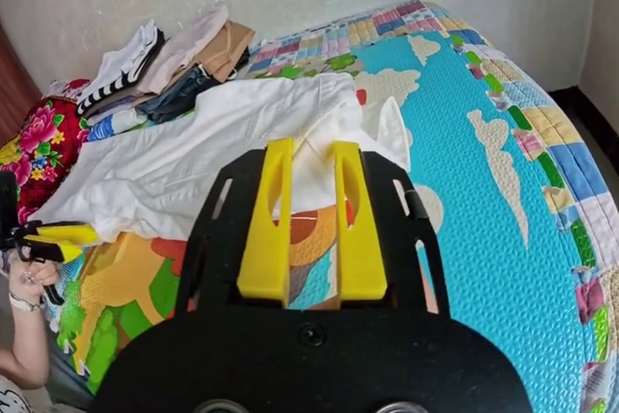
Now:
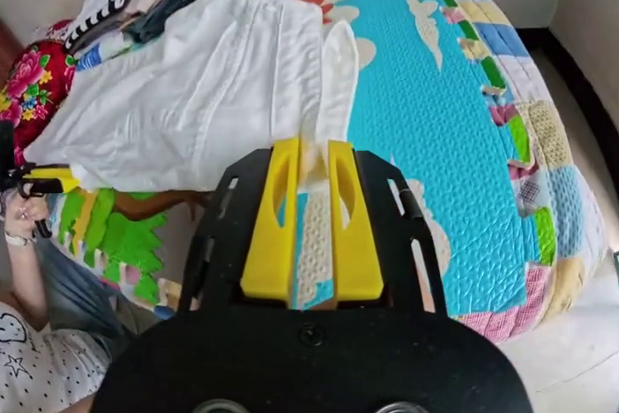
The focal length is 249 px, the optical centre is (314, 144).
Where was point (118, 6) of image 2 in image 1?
[132, 80]
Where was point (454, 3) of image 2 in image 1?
[521, 121]
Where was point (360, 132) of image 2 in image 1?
hidden
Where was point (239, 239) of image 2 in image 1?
on the gripper
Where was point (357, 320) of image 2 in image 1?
on the gripper
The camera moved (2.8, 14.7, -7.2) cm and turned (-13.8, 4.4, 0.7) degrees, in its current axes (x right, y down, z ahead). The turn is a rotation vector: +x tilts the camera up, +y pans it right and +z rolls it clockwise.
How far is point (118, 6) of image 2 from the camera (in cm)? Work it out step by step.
In image 1: (132, 80)
Lens distortion: too large to triangulate
Depth by eye ≈ 73.4 cm
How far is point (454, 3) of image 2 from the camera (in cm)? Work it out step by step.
In image 1: (521, 121)
Lens distortion: too large to triangulate
Depth by eye ≈ 37.3 cm
